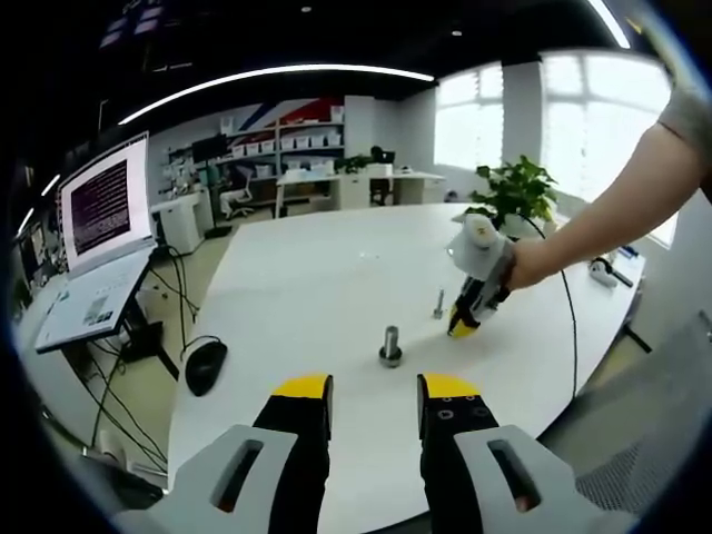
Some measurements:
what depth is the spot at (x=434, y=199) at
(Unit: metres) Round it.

3.4 m.

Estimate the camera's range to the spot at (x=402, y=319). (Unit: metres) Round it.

0.4 m.

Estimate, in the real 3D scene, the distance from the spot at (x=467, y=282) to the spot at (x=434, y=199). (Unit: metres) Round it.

3.3 m.

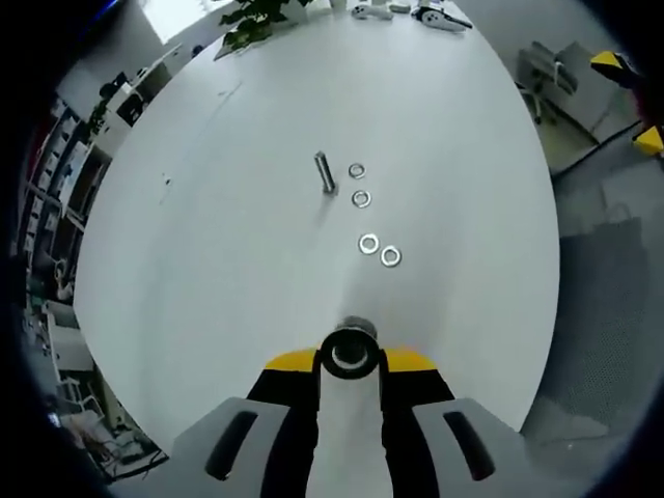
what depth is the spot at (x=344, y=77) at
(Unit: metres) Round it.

0.3 m.

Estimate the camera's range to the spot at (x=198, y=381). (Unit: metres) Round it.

0.2 m.

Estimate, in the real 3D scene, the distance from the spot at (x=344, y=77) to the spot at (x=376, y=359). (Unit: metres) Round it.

0.4 m.

